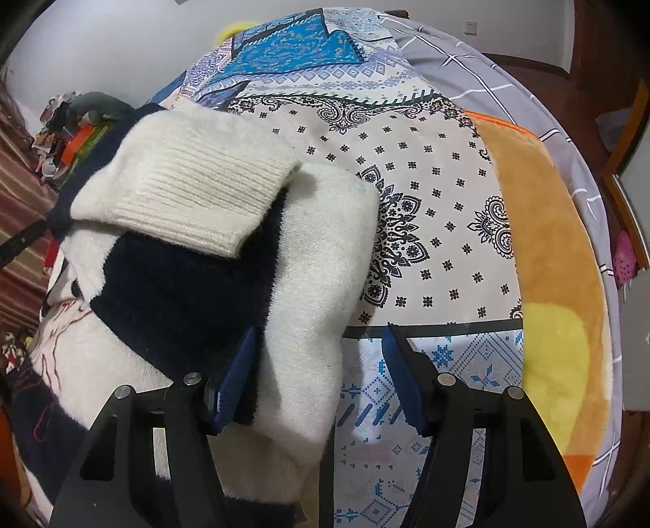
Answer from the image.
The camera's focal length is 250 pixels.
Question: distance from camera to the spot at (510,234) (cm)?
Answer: approximately 13.8 centimetres

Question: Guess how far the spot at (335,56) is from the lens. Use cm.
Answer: approximately 25.7 centimetres

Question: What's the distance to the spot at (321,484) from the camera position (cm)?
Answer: approximately 9.4 centimetres

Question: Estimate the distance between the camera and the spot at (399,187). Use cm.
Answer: approximately 16.8 centimetres

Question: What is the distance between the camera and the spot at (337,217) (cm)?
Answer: approximately 12.9 centimetres

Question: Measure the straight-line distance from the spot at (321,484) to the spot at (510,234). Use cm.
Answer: approximately 19.6 centimetres

